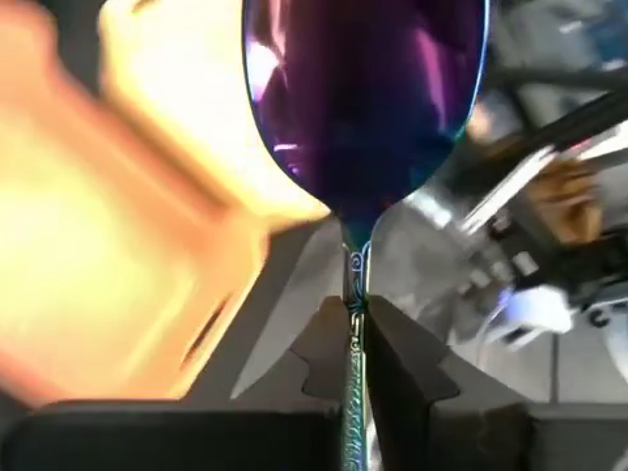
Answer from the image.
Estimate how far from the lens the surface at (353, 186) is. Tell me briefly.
The range from the camera to the surface at (353, 186) is 9.2 centimetres.
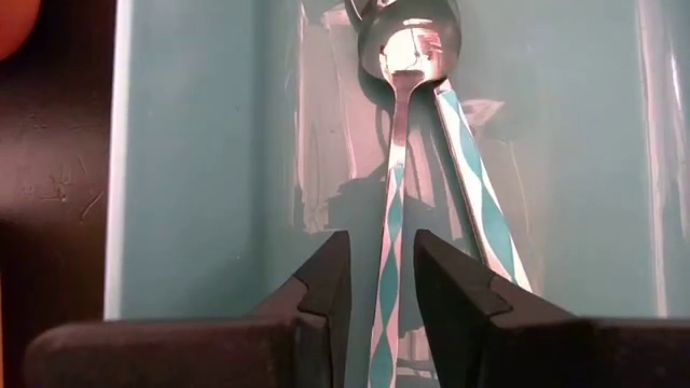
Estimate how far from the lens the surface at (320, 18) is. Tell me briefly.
The range from the camera to the surface at (320, 18) is 14.1 centimetres.
